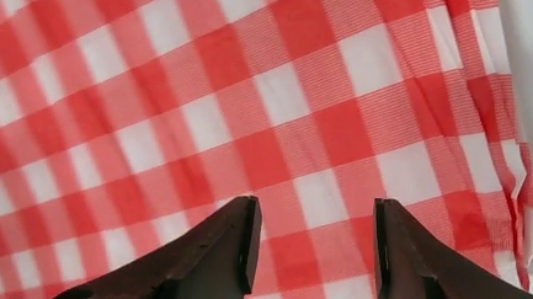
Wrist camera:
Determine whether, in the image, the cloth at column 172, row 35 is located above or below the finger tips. above
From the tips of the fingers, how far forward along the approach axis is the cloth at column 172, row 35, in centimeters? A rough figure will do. approx. 16 cm
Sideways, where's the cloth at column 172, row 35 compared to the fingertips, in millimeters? 92 mm to the left
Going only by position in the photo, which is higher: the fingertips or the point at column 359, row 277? the fingertips
